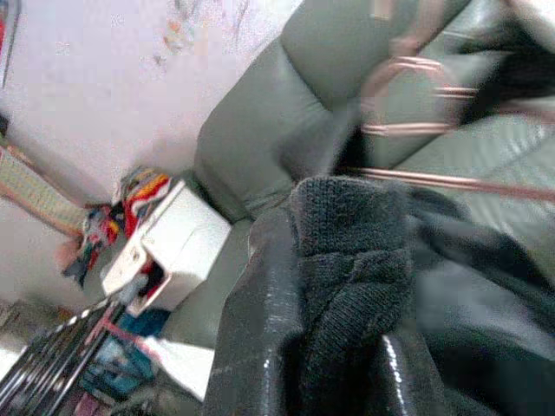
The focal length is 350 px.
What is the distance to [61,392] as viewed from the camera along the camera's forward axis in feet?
1.968

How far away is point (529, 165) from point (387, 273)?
77.2 cm

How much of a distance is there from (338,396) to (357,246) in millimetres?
26

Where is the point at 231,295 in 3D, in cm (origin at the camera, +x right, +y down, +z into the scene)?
(-1.0, 1.8, 7.1)

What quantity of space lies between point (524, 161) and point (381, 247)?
2.591 ft

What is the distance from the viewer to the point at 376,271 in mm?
63

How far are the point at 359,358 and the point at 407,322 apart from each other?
0.034 ft

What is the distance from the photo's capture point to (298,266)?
0.065m

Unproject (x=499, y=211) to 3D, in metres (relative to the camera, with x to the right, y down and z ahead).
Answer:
(0.410, 0.006, 0.651)

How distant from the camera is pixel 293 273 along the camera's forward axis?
0.211 ft

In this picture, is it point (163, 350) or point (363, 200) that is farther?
point (163, 350)

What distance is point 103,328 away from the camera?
69.6 cm

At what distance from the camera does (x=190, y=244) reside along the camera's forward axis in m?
1.241

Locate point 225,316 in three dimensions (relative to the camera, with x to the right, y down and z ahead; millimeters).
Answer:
(-11, 21, 68)

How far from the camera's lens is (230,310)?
0.068 meters

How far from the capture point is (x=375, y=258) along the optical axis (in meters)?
0.063

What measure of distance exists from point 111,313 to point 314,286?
75.0 cm

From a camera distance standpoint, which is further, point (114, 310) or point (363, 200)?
point (114, 310)

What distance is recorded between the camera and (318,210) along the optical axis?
65 millimetres
